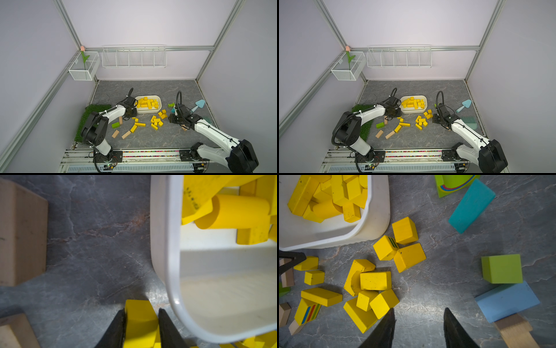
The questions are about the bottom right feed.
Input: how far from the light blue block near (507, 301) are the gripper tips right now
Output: about 114 millimetres
